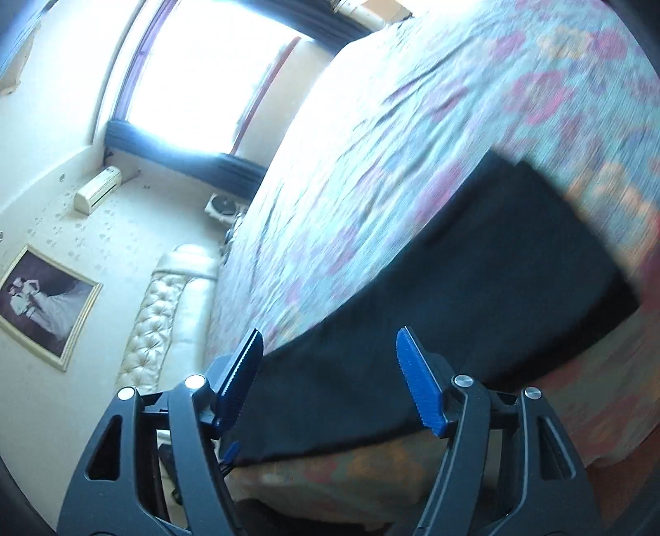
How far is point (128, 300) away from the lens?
1.701 m

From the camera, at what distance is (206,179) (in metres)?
2.973

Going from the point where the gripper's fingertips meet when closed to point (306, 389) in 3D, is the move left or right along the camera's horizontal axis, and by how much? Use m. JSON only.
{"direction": "left", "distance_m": 0.031}

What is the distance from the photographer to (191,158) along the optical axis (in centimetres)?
272.4

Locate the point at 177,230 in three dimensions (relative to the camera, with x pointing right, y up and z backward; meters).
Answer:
(-1.782, 0.417, -2.556)

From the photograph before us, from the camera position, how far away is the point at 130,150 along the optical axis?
242.4cm

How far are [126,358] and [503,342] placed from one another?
6.325 ft

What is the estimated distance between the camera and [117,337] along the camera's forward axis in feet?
4.681

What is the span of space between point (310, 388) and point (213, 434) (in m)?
0.233

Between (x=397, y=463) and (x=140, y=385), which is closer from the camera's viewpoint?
(x=397, y=463)

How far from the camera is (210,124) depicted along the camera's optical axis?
9.185 feet

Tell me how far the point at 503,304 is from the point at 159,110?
4.007 m

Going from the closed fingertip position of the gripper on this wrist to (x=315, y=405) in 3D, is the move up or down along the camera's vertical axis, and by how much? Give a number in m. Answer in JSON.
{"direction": "down", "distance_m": 0.118}

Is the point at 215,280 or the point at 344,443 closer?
the point at 344,443

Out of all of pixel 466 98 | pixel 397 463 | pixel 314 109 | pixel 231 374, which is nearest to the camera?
pixel 231 374

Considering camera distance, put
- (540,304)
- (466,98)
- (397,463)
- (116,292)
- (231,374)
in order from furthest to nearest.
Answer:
(116,292) > (466,98) > (397,463) > (540,304) > (231,374)

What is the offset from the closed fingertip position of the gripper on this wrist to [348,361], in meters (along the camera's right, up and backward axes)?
(0.016, -0.056, -0.107)

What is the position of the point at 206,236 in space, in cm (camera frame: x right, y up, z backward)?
(-146.6, 34.5, -273.6)

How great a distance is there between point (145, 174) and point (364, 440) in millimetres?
3986

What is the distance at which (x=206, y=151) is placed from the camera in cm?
273.4

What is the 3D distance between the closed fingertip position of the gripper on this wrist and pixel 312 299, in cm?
22.0

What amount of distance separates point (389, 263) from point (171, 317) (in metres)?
1.871

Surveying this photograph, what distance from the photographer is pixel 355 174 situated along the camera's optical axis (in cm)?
35.6

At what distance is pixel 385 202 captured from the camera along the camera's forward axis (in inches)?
10.60

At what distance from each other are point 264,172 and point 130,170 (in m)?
2.055

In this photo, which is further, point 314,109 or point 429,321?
point 314,109

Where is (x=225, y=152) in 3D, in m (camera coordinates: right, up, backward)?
(-1.457, 1.567, -3.065)
